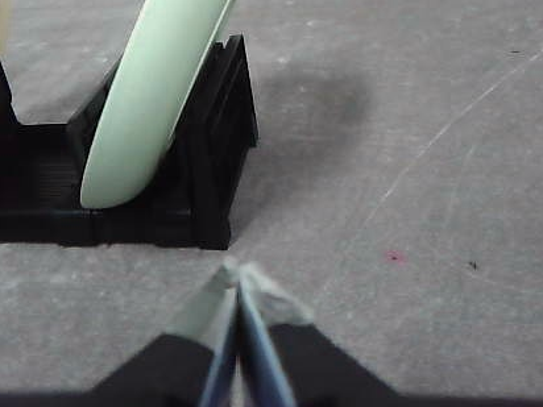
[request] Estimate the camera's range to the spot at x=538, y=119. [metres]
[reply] roughly 0.40 metres
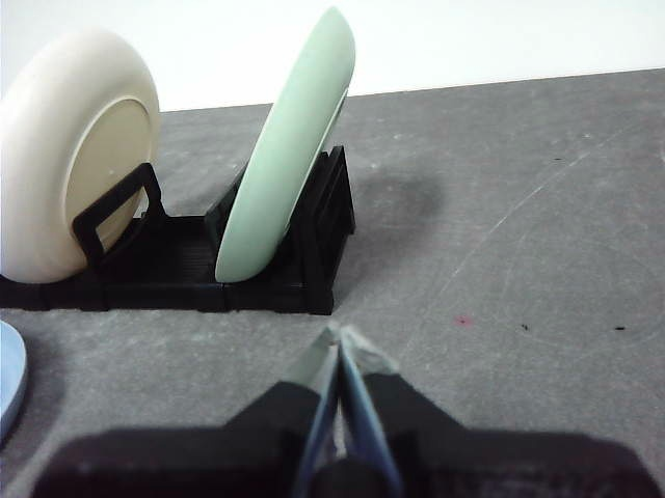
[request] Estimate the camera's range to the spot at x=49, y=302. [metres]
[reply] roughly 0.38 metres
